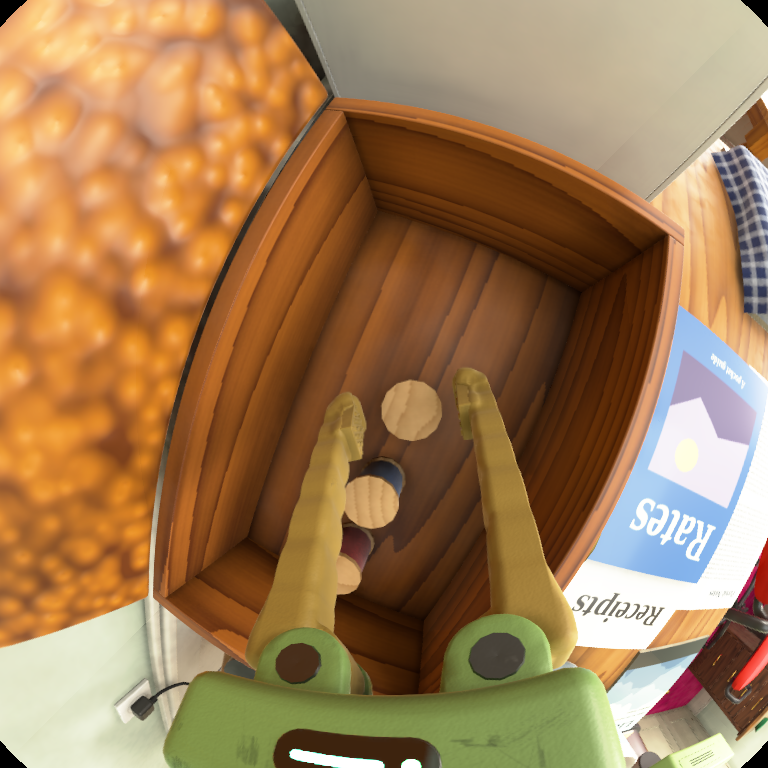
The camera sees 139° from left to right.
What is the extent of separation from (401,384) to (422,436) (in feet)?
0.102

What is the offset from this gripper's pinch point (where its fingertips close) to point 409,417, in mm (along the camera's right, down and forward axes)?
(1, 8, 1)

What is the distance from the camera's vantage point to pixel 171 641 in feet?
0.867

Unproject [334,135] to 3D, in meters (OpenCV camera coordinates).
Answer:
(-0.026, -0.129, 0.128)

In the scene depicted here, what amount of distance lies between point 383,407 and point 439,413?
31 mm

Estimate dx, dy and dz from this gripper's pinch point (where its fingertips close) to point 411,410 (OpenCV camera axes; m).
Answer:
(0.002, 0.004, 0.001)

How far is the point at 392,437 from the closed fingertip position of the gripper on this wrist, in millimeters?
64

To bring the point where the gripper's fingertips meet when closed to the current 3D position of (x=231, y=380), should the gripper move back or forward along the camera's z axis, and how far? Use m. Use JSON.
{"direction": "back", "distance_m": 0.024}

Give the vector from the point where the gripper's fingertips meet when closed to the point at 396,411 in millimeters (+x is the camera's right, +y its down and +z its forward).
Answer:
(-6, 5, 2)

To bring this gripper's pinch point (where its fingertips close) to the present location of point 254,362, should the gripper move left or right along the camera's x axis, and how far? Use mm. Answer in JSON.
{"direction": "left", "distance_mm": 85}

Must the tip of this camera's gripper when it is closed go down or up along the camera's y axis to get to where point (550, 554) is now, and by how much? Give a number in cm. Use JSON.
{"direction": "down", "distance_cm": 6.7}

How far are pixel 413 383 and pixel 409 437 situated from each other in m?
0.030

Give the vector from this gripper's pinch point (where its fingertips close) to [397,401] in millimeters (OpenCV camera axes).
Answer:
(-6, -1, 2)

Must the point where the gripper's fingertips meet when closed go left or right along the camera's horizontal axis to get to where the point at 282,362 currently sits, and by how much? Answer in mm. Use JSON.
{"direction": "left", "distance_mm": 79}

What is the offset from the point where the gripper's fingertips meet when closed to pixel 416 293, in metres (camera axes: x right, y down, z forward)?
(0.011, -0.078, 0.055)

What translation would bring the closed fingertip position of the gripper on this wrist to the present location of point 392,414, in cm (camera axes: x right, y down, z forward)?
(-0.8, 0.7, 0.2)

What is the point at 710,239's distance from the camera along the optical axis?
0.190m

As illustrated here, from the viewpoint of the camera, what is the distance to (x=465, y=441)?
0.221 m

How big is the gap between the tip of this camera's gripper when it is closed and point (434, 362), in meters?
0.063

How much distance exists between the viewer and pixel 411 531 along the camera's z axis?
226 mm
